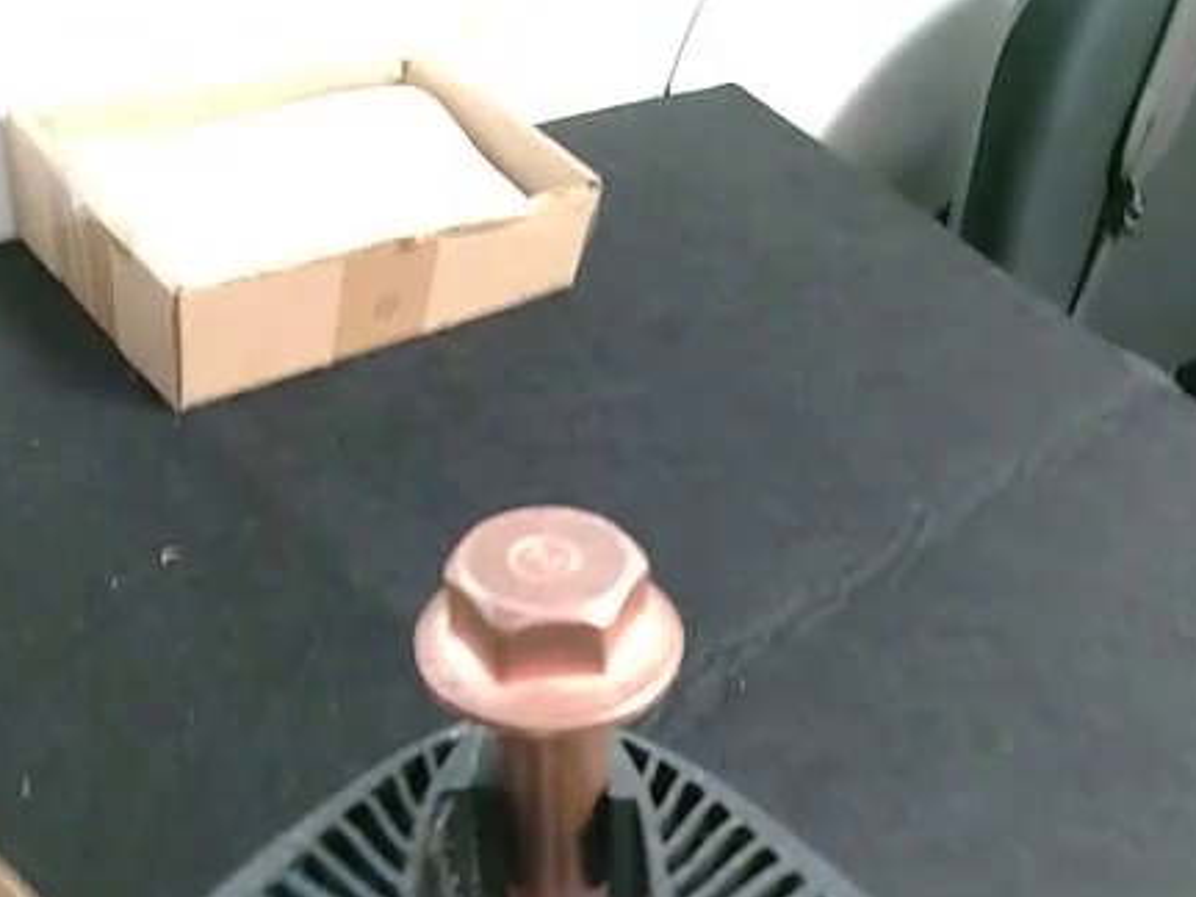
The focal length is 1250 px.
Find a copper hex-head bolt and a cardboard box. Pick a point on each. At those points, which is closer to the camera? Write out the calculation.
Copper hex-head bolt: pixel (549, 638), depth ≈ 10.2 cm
Cardboard box: pixel (211, 341), depth ≈ 47.6 cm
Depths: 10.2 < 47.6
Closer to the camera: copper hex-head bolt
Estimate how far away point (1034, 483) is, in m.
0.58
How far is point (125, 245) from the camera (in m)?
0.47
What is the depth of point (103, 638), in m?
0.39
